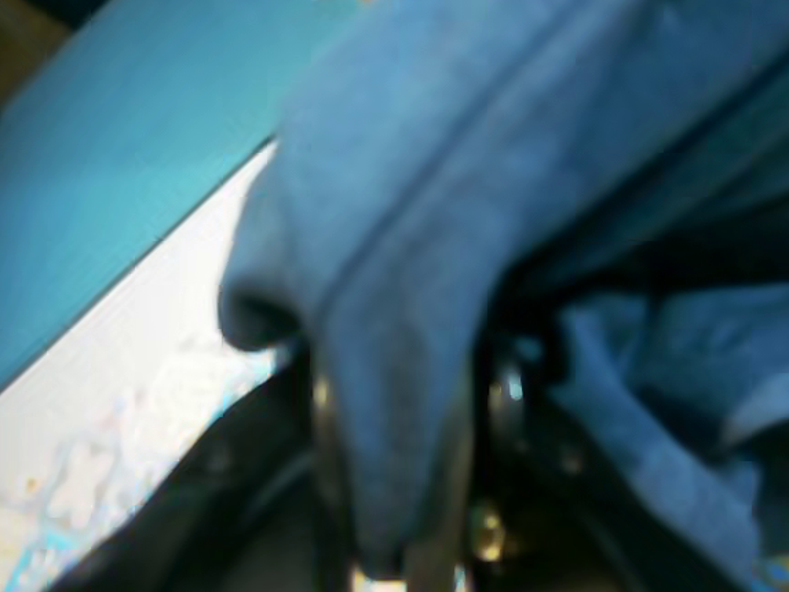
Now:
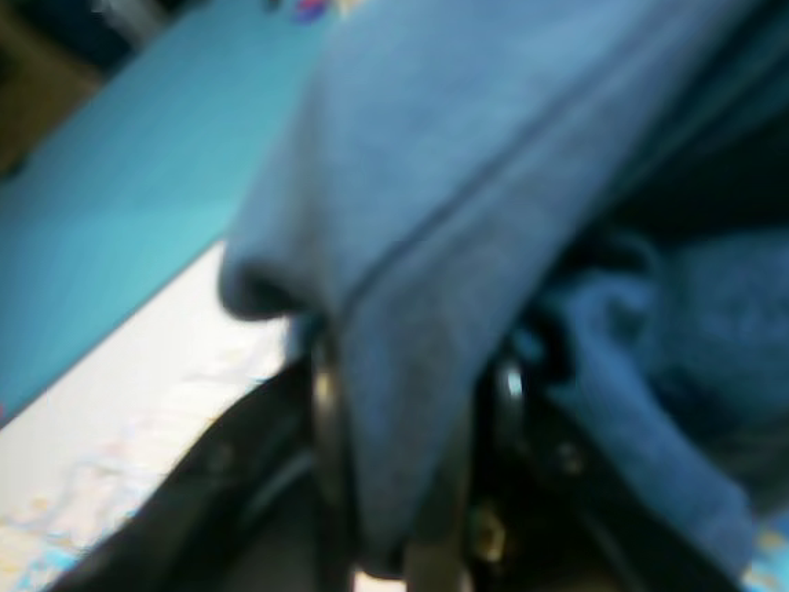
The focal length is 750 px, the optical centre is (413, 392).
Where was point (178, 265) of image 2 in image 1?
[164, 227]
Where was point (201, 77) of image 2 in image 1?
[179, 22]
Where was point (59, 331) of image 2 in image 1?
[45, 299]
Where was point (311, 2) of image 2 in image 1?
out of view
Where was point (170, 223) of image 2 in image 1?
[154, 182]
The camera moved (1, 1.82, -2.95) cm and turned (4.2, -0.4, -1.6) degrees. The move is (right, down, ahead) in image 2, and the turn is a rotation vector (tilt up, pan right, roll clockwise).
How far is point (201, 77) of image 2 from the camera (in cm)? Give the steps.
Same point in image 1: (179, 22)
Lens distortion: small
Corrected for the turn = (179, 22) rotated by (-4.2, 0.4, 1.6) degrees = (202, 83)
Parallax in y = 83 - 77 = 6 px, too small to triangulate
Depth by eye ~ 110.9 cm
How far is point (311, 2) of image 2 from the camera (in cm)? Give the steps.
Same point in image 1: out of view, so can't triangulate
Depth by eye ~ 100.4 cm
